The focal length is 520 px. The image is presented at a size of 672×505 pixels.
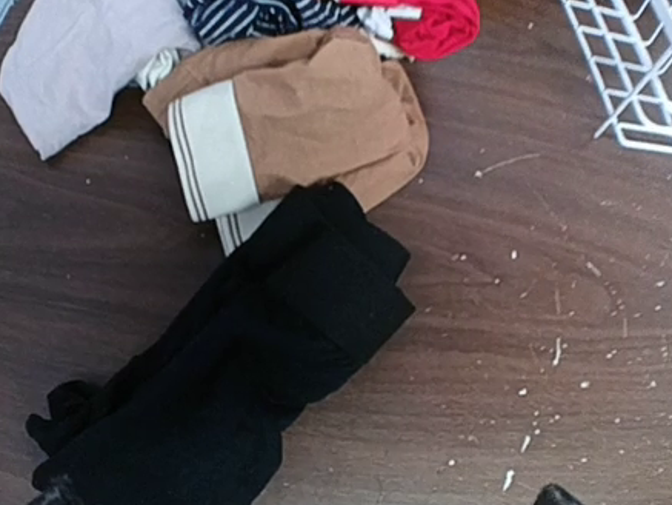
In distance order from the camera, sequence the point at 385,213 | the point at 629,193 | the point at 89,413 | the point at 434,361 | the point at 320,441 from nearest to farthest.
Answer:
the point at 89,413, the point at 320,441, the point at 434,361, the point at 385,213, the point at 629,193

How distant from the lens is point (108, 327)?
0.814ft

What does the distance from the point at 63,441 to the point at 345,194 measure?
0.572 feet

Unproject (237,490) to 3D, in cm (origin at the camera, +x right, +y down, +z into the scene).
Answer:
(-4.3, 10.7, 21.3)

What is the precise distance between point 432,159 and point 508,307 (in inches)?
3.93

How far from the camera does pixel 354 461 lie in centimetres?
24.8

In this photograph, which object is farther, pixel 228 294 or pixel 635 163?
pixel 635 163

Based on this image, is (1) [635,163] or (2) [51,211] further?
(1) [635,163]

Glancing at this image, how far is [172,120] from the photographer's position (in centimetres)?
24.2

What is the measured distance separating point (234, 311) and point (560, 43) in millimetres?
334

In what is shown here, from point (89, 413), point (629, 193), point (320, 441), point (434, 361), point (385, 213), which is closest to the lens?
point (89, 413)

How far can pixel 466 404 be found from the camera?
0.267 m

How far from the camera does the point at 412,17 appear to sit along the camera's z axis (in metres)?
0.272

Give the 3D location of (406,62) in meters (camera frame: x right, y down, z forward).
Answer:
(0.049, -0.128, 0.333)

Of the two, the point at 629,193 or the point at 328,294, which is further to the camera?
the point at 629,193

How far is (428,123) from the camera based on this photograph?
319 mm

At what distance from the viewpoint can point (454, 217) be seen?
30.1 centimetres

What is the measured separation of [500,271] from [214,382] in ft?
0.580

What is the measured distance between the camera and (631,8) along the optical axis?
400 mm

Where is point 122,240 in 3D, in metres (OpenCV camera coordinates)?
(-0.116, -0.006, 0.264)

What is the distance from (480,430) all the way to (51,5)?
0.369 m

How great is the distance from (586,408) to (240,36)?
29.2cm

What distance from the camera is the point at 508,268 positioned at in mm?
297
